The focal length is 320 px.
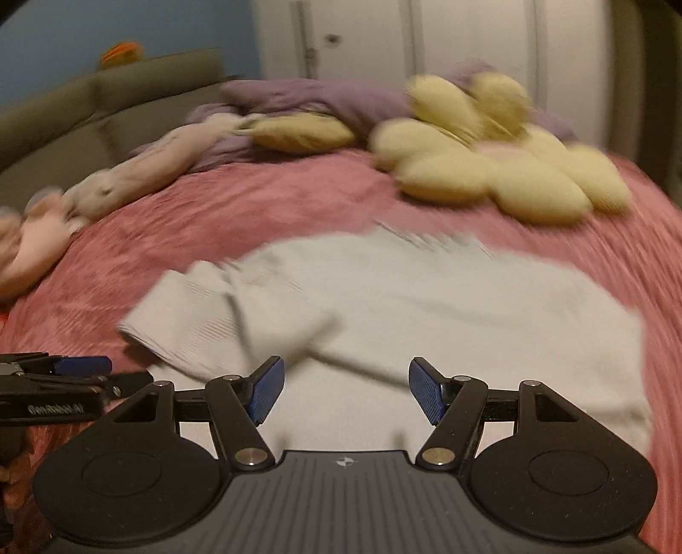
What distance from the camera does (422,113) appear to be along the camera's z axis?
0.578 metres

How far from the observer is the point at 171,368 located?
0.759ft

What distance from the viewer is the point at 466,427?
0.216 feet

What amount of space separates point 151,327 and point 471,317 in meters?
0.291

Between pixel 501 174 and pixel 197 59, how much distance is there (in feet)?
5.807

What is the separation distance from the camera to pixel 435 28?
1425 millimetres

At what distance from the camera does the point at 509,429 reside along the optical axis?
0.161 meters

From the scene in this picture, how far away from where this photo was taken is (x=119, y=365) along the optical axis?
9.97 inches

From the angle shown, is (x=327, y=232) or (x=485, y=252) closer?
(x=485, y=252)

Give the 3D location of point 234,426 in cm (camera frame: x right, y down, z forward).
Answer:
(-2.6, 3.2, 6.6)

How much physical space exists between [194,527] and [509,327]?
26.2 cm

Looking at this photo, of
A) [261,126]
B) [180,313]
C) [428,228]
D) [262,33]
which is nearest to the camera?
[180,313]

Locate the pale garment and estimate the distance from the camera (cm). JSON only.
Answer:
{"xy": [426, 307], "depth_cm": 27.3}

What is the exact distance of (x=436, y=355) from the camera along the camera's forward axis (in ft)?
0.753

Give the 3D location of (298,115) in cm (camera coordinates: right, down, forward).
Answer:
(-12.7, -46.9, 76.8)

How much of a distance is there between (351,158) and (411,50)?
1.578 metres

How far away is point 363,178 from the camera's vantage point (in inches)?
22.83

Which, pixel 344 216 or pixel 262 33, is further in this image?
pixel 262 33
